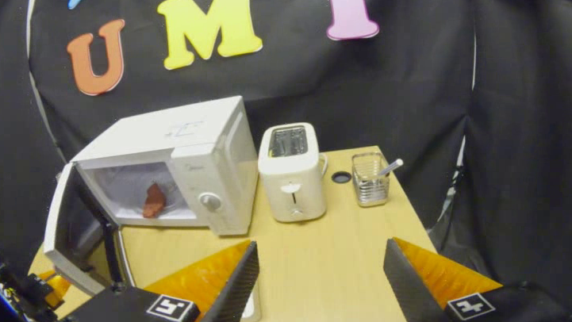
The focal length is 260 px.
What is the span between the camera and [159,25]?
27.01 inches

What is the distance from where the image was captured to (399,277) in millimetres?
107

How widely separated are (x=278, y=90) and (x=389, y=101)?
39.0 cm

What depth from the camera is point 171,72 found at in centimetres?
77.4

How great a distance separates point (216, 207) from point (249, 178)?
168 mm

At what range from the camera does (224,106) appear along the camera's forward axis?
598 mm

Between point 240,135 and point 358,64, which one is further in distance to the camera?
point 358,64

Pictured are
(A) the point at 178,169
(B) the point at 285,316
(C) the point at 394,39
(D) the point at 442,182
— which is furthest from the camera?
(D) the point at 442,182

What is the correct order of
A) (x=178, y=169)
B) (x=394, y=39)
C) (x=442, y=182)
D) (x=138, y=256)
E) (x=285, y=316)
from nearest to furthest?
(x=285, y=316)
(x=178, y=169)
(x=138, y=256)
(x=394, y=39)
(x=442, y=182)

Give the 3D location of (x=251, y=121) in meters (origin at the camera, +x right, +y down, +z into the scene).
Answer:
(-0.120, -0.154, 0.874)

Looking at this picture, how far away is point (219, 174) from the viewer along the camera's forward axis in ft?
1.420

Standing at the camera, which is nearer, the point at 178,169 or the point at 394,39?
the point at 178,169

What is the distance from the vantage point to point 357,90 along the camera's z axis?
80.4cm

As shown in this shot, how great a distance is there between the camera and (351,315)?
0.332 meters

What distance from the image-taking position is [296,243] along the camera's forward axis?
0.498 metres

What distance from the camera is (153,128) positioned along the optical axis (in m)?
0.539

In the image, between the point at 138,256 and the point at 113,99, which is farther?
the point at 113,99

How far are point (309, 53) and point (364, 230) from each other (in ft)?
2.020

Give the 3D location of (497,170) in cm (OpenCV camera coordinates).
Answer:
(76.5, 5.2, 69.6)

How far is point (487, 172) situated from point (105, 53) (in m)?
1.546

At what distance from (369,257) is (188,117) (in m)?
0.518

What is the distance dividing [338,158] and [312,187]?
11.27 inches

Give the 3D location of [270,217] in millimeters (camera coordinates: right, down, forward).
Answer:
(-38, 150, 580)
